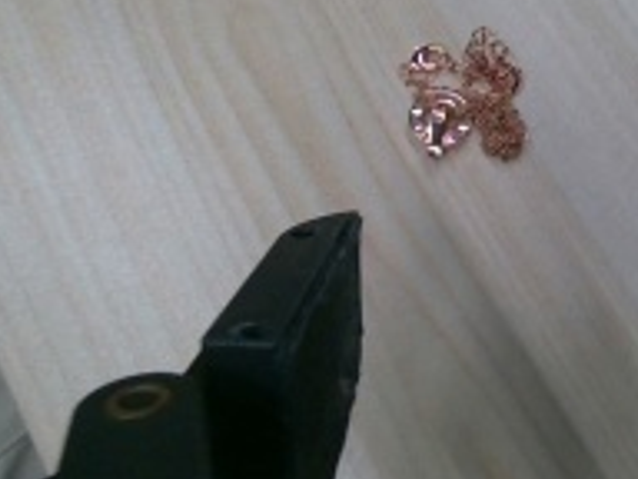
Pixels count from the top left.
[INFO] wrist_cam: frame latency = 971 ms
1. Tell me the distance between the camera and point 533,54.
13.9 cm
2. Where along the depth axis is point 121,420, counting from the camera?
6.9 cm
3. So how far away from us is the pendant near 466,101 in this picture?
14.0 cm
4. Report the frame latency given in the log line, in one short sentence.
The frame latency is 971 ms.
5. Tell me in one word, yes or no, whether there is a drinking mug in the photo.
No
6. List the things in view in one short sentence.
A rose-gold chain with a shiny pendant lies on a pale wood-grain surface, with part of a black gripper in front.
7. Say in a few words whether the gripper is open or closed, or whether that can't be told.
Can't tell from this view
